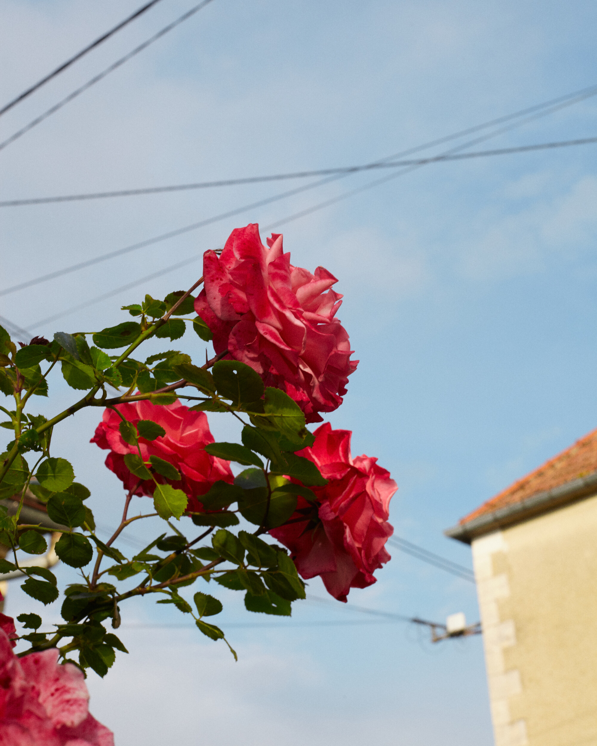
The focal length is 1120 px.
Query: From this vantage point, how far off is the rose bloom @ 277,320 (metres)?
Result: 0.520
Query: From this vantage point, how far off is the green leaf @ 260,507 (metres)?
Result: 0.551
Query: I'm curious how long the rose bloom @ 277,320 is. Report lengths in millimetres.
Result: 91
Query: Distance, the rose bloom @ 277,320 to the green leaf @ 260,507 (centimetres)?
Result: 9.6
